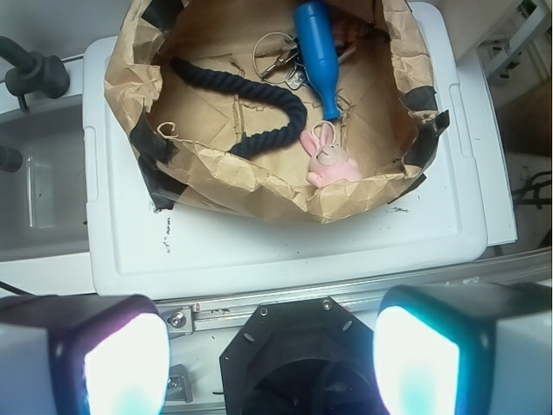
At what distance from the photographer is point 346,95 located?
0.300 meters

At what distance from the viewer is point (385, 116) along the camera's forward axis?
0.288 metres

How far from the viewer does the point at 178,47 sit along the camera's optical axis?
1.013 ft

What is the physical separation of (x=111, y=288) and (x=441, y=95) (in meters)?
0.422

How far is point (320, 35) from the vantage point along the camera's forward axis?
277mm

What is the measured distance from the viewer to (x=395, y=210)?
30.2 cm

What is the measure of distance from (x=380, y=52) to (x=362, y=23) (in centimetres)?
3.5

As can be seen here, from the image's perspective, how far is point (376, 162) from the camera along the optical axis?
285 millimetres

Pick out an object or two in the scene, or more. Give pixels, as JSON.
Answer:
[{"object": "counter", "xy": [259, 250]}]

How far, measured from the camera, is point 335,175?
0.893ft

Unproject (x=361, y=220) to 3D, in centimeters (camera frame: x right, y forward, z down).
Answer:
(10.5, 30.1, 1.0)

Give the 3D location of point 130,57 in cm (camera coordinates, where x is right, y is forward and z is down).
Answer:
(-9.6, 19.9, -11.2)

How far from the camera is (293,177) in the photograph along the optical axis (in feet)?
0.973
